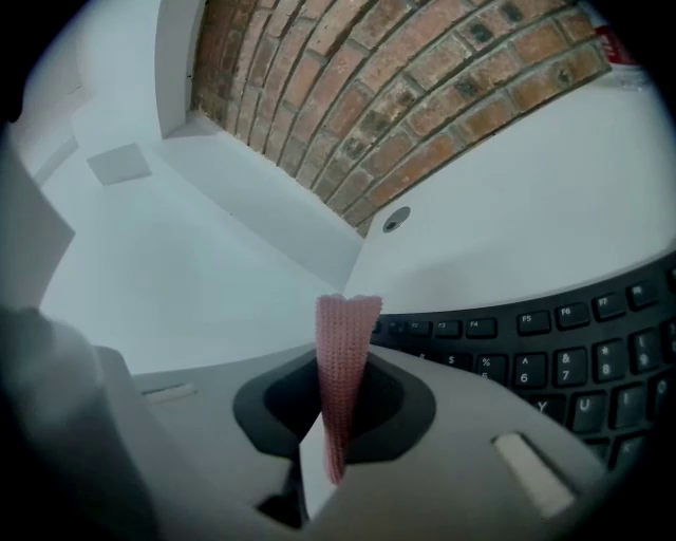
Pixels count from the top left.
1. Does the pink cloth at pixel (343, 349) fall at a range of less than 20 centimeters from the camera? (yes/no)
Yes
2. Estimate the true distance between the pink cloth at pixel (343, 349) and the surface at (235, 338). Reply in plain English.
distance from the pink cloth at pixel (343, 349) to the surface at (235, 338) is roughly 45.1 centimeters
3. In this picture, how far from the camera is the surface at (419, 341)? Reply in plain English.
The surface at (419, 341) is at a depth of 9.5 centimeters.
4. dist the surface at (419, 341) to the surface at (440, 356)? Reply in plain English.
The distance separating the surface at (419, 341) and the surface at (440, 356) is roughly 1.8 centimeters.
